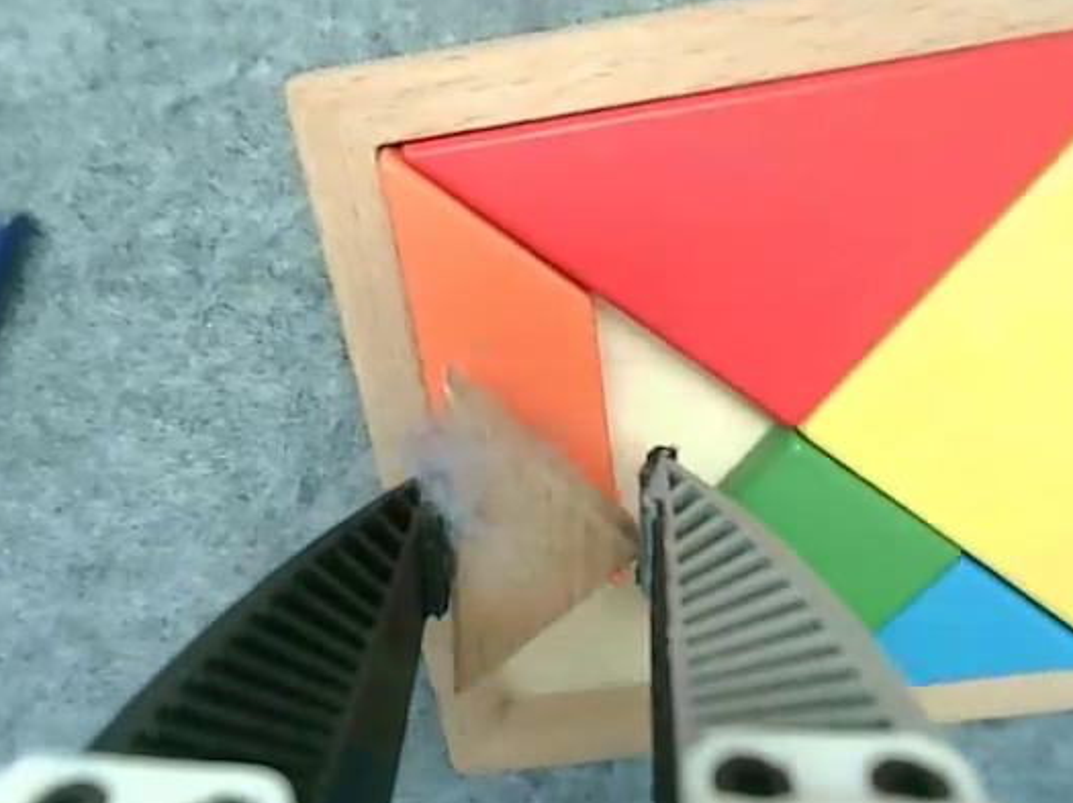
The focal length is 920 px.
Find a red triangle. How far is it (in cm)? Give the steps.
Position in the image: (769, 225)
Edge pixels: (779, 83), (831, 389)
Size in the image = √((831 - 779)² + (389 - 83)²) = 310 px
Actual size ≈ 4.4 cm
Distance from the camera = focal length · actual size / size in the image = 920 · 4.4 / 310 = 13.1 cm
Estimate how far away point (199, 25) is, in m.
0.124
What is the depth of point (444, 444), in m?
0.119
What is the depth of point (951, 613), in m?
0.149
